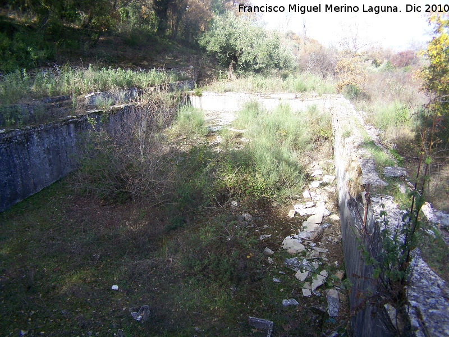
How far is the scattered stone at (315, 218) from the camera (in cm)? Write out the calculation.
Edges: (307, 218), (322, 218)
Real size ≈ 23.4 cm
Size in pixels = 322 − 307 = 15 px
Focal length ≈ 310 px
Distance = focal length × real size / size in pixels = 310 × 23.4 / 15 = 483.6 cm
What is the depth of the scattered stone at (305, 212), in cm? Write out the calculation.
Edges: (295, 210), (315, 208)
Real size ≈ 33.0 cm
Size in pixels = √((315 − 295)² + (210 − 208)²) = 20 px
Distance = focal length × real size / size in pixels = 310 × 33.0 / 20 = 511.5 cm
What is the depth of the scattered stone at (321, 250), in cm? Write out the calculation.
Edges: (313, 249), (327, 250)
Real size ≈ 19.0 cm
Size in pixels = √((327 − 313)² + (250 − 249)²) = 14 px
Distance = focal length × real size / size in pixels = 310 × 19.0 / 14 = 420.7 cm
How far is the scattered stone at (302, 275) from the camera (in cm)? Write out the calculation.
Edges: (295, 274), (308, 274)
Real size ≈ 15.6 cm
Size in pixels = 308 − 295 = 13 px
Distance = focal length × real size / size in pixels = 310 × 15.6 / 13 = 372.0 cm
